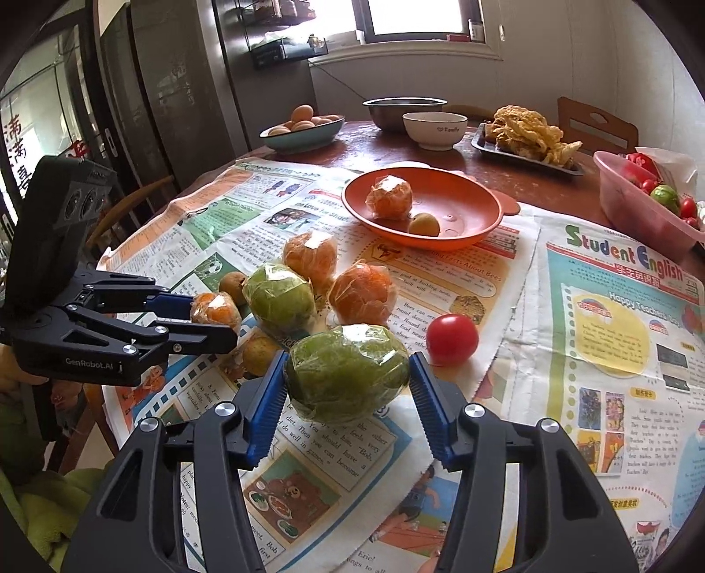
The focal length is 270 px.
Looking at the green fruit @ (343, 373), how wide is it? Roughly is fine. Don't use digits.
Answer:
Five centimetres.
Range to the red tomato @ (451, 335)? Roughly is fine. Don't use digits.
Answer:
Thirteen centimetres.
So how far away from us is the bowl @ (434, 130) in this picture? Roughly is fine. Don't use digits.
Answer:
Thirty-six centimetres.
